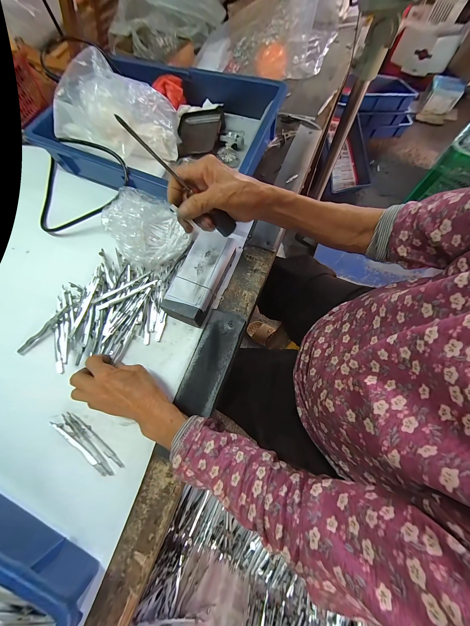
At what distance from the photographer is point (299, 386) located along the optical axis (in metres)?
0.359

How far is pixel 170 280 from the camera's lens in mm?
377

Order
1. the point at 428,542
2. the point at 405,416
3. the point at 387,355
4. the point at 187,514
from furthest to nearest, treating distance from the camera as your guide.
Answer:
1. the point at 187,514
2. the point at 387,355
3. the point at 405,416
4. the point at 428,542

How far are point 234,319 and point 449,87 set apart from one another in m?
2.286

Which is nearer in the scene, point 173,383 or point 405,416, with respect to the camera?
point 405,416

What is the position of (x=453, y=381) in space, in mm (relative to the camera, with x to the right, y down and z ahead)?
(156, 49, 154)

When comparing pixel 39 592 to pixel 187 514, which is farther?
pixel 187 514

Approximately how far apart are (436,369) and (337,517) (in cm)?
14.5

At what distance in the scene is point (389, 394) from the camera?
201 mm

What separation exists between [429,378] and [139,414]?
29.1cm

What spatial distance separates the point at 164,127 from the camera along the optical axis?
1.345 ft

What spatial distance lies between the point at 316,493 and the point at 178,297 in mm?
278

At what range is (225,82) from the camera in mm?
442

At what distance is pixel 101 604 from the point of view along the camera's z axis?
246 mm

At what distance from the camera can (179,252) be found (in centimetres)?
37.3

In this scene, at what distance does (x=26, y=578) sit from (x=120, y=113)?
2.048 feet

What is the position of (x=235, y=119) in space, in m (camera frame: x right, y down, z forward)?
(0.002, -0.435, 0.484)

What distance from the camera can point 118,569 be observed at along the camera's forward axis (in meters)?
0.254

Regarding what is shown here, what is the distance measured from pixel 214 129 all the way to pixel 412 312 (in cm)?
50.5

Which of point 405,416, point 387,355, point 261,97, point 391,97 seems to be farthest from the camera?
point 391,97

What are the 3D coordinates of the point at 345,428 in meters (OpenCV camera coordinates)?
(0.125, 0.131, 0.243)

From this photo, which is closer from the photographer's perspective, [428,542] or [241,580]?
[428,542]

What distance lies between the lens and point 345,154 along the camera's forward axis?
1.288 metres
